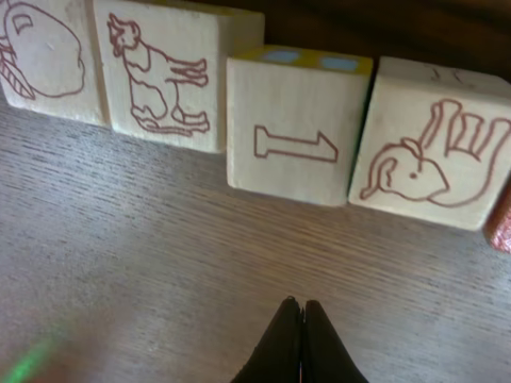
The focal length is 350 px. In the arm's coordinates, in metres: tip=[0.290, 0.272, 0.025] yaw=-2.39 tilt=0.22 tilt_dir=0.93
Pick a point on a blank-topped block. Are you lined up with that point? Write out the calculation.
Blank-topped block: pixel (449, 120)
Going straight down, the gripper lands at: (320, 245)
Gap right in the image ≈ 0.029 m
Gap up in the image ≈ 0.055 m
Image right, in the arm's axes = (cos(yaw), sin(yaw)) = (cos(-2.39), sin(-2.39)) = (-0.731, -0.683)
Image up, in the arm's axes = (-sin(yaw), cos(yaw)) = (0.683, -0.731)
Move = gap right · image right + gap up · image up = 0.029 · (-0.731, -0.683) + 0.055 · (0.683, -0.731) = (0.016, -0.060) m
Goal = tip + move = (0.290, 0.272) + (0.016, -0.060) = (0.306, 0.212) m
Length of the move = √(0.016² + (-0.060)²) = 0.062 m
Lined up (within 0.02 m)? 0.062 ≥ 0.02, so no
